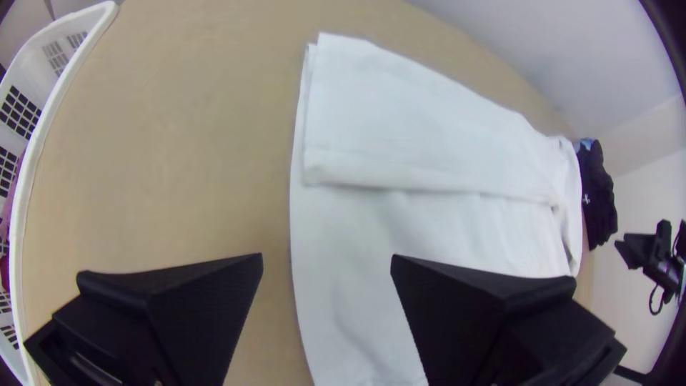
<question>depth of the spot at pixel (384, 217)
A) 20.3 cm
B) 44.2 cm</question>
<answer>A</answer>
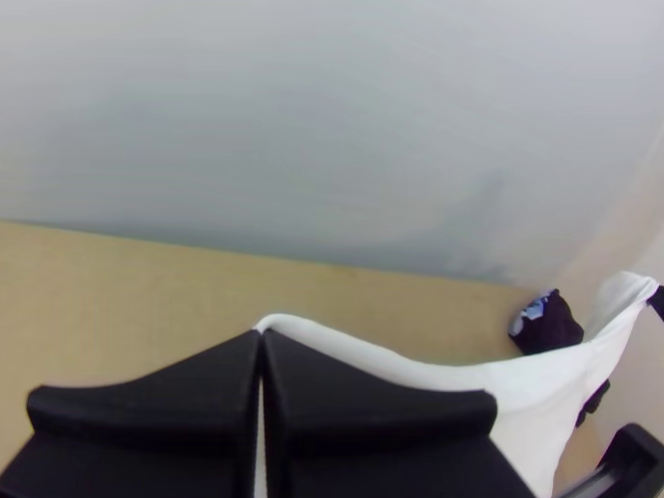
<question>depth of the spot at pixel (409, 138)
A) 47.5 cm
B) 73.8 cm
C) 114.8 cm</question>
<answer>A</answer>
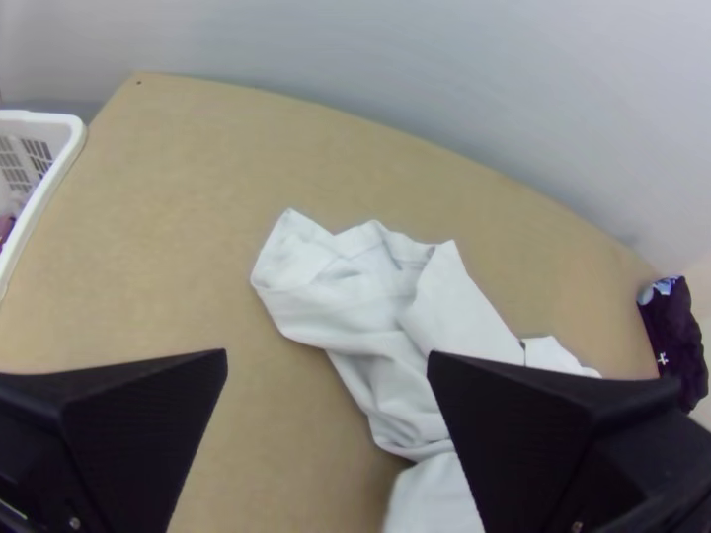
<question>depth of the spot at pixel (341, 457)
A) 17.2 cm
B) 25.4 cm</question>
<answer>B</answer>
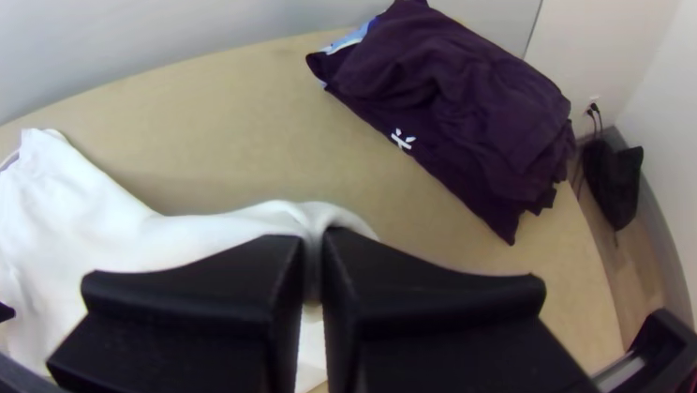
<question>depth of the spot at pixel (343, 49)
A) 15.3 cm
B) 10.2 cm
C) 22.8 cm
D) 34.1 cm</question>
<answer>D</answer>
